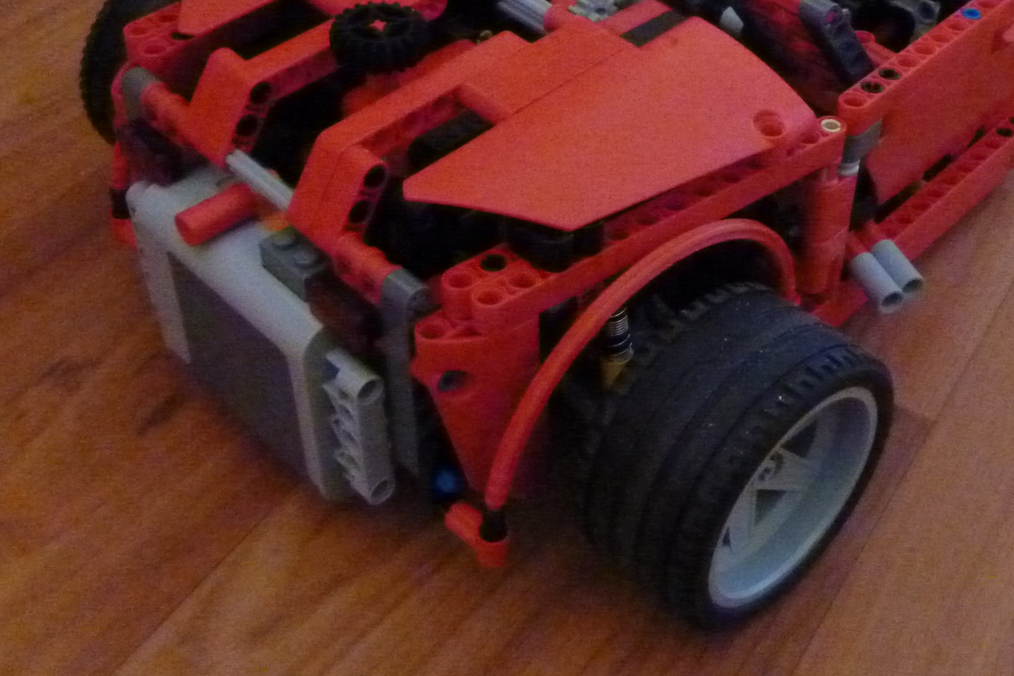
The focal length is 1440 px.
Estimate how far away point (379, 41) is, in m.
0.310
